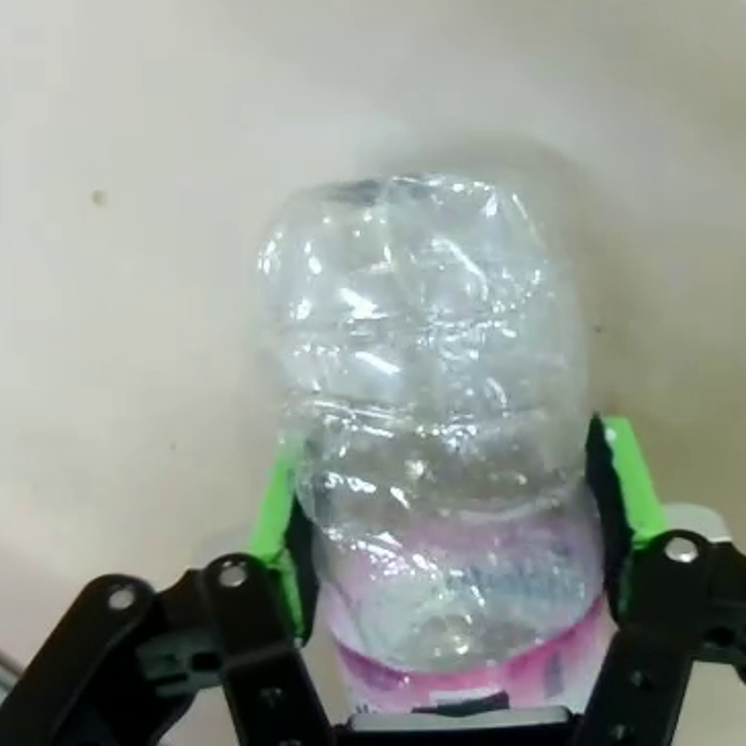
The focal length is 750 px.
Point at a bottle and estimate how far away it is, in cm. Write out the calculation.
Pixel: (417, 295)
Opposite edges: (299, 459), (586, 433)
Apparent size = sqrt((586 - 299)^2 + (459 - 433)^2) = 288 px
Physical size: about 5.3 cm
Depth = focal length * physical size / apparent size = 750 * 5.3 / 288 = 13.8 cm
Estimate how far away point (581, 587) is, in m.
0.127
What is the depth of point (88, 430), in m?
0.179
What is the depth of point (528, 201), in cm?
14.9
